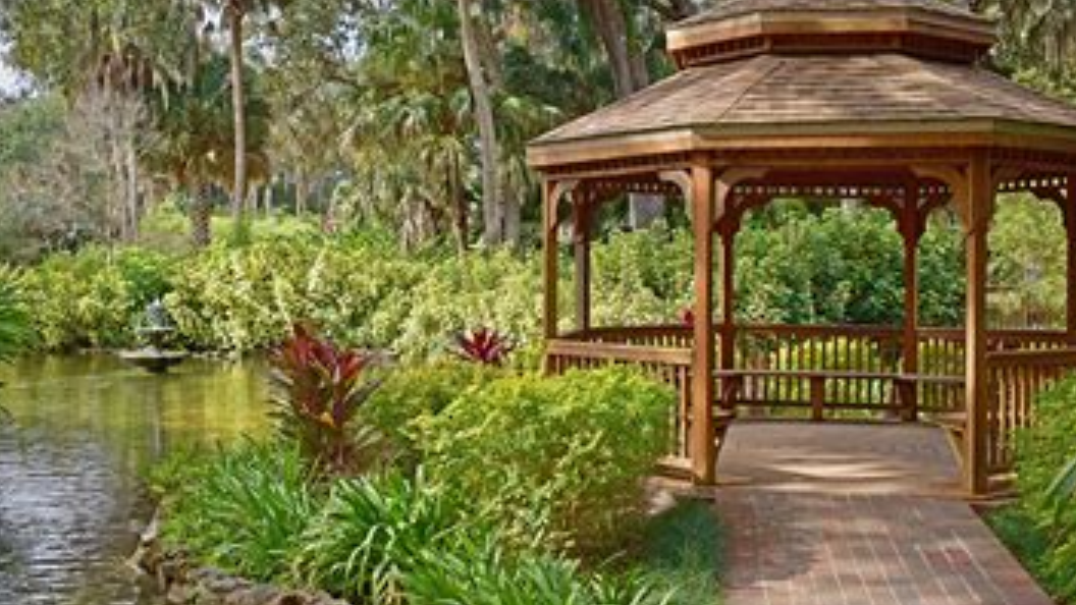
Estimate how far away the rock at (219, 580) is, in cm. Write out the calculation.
Endpoints: (196, 567), (246, 586)
True size: about 33.9 cm
Size in pixels = sqrt((246 - 196)^2 + (586 - 567)^2) = 53 px
Focal length: about 1470 px
Depth = focal length * true size / size in pixels = 1470 * 33.9 / 53 = 940.2 cm
